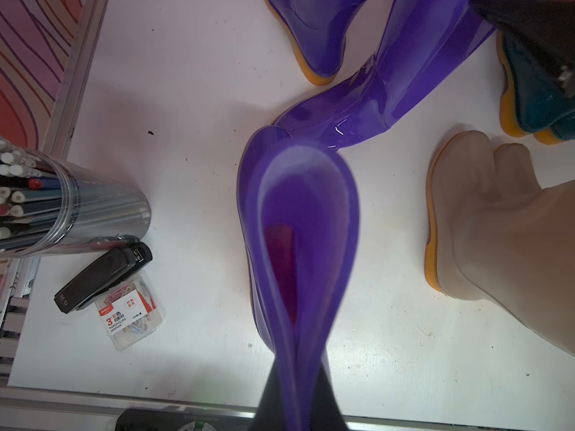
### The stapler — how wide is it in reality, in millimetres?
around 35 millimetres

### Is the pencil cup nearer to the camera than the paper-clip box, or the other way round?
the pencil cup

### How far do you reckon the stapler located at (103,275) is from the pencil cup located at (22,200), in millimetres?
around 154 millimetres

